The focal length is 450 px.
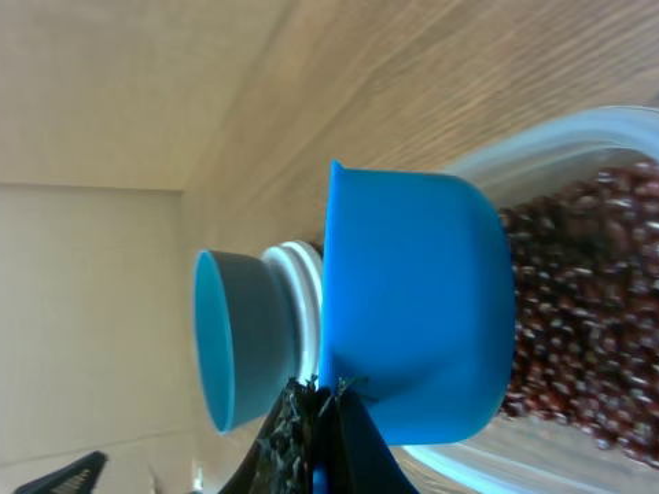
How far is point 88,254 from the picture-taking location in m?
1.060

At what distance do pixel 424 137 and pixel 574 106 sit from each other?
0.105 m

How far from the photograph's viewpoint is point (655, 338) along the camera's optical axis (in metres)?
0.131

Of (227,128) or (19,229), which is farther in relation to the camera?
(19,229)

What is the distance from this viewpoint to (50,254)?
1.018 metres

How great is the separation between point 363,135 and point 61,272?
0.944 metres

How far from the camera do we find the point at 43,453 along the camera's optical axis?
0.985 meters

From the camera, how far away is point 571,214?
15.3cm

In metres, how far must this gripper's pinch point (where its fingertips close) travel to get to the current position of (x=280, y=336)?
0.280

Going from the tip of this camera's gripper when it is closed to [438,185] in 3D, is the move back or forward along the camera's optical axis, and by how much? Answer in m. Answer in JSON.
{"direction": "forward", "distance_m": 0.032}

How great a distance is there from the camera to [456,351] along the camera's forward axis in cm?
10.6

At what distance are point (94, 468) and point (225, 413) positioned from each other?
0.151 metres

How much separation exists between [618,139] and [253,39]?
1.692 feet

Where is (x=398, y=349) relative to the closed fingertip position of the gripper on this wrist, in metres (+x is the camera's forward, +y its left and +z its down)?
(0.009, -0.016, -0.010)

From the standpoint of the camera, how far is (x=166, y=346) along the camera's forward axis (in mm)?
1142

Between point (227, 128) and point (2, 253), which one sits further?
point (2, 253)

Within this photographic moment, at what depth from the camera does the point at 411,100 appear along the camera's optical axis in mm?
302

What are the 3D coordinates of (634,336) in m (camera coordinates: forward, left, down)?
(0.136, -0.094, 0.028)

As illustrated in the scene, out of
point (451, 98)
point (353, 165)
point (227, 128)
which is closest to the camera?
point (451, 98)

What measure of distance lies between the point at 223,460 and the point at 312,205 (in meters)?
0.618

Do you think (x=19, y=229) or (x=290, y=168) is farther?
(x=19, y=229)

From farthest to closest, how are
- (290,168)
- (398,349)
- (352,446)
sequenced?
(290,168) > (398,349) > (352,446)

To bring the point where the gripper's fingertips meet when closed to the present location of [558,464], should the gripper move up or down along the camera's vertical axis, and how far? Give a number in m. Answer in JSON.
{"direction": "down", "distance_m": 0.060}

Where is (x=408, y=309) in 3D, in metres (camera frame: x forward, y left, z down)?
(0.107, -0.019, 0.015)

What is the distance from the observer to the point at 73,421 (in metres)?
1.021

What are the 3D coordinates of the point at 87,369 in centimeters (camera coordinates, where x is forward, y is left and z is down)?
(104.3, 56.9, 28.9)

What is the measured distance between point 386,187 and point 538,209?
0.248 feet
